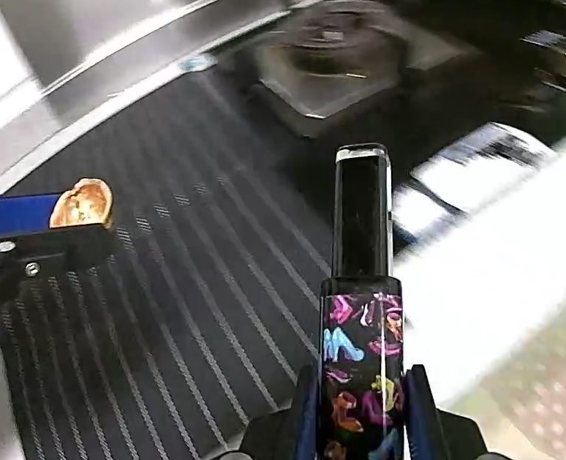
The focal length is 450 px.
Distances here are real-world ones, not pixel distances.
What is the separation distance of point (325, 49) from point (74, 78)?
32.7 centimetres

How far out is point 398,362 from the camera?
106 millimetres

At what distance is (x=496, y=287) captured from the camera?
27.0 centimetres

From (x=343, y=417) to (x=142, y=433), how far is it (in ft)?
0.715

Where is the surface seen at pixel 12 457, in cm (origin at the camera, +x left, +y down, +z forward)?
(22.6, 17.0, 27.9)

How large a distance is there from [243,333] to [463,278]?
0.500ft

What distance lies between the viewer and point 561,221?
28.7cm

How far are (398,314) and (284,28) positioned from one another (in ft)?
1.387

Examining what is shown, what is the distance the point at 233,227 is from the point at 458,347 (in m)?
0.192

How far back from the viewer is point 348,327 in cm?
11.1

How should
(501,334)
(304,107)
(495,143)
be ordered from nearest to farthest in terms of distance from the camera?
(501,334) → (495,143) → (304,107)

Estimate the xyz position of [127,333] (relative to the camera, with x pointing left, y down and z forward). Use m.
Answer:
(0.119, 0.074, 0.320)

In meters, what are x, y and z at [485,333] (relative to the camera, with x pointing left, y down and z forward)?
(-0.125, 0.064, 0.254)

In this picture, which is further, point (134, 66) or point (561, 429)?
point (561, 429)

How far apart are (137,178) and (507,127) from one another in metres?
0.347

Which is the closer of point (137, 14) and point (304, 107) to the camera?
point (304, 107)

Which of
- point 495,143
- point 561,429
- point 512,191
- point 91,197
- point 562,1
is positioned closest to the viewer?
point 91,197

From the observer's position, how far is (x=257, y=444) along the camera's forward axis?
8.6cm

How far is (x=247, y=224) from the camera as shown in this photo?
0.354m

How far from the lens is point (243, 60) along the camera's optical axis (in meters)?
0.425

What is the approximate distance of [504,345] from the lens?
9.68 inches

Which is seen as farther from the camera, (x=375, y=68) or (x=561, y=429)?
(x=561, y=429)

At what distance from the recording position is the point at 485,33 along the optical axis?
45.0 centimetres
